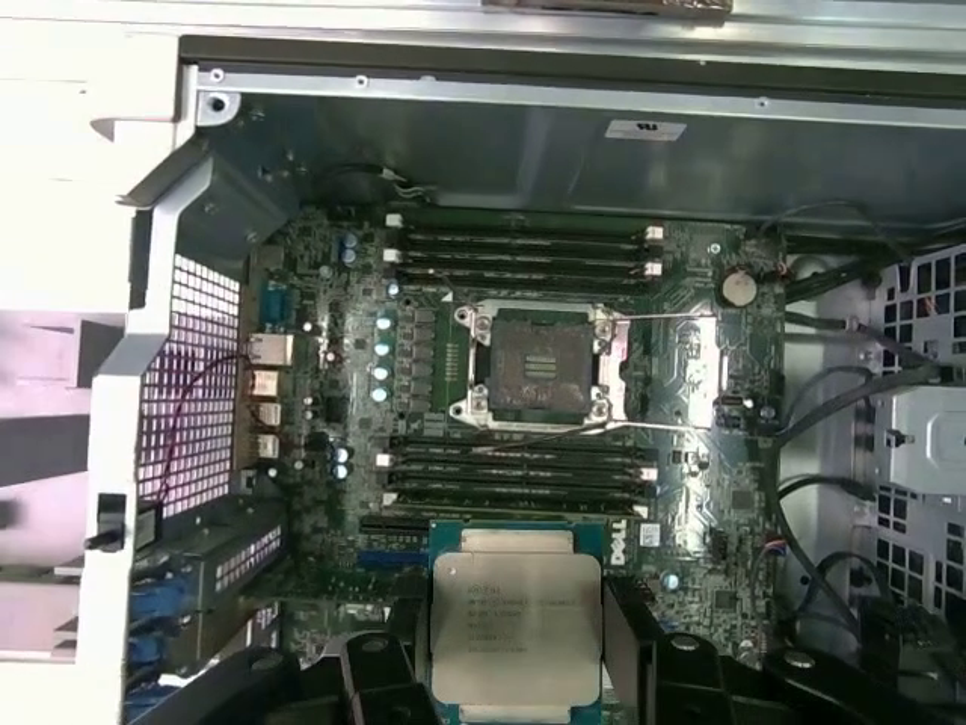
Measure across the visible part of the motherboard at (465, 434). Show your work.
Real size ≈ 29.5 cm
Endpoints: (255, 434), (766, 436)
Size in the image = √((766 - 255)² + (436 - 434)²) = 511 px
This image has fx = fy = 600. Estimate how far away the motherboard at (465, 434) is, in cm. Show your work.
Distance = focal length × real size / size in the image = 600 × 29.5 / 511 = 34.6 cm
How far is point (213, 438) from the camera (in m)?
0.291
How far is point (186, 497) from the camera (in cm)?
26.5
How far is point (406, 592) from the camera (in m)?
0.138
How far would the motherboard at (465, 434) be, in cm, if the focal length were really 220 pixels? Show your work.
Distance = focal length × real size / size in the image = 220 × 29.5 / 511 = 12.7 cm
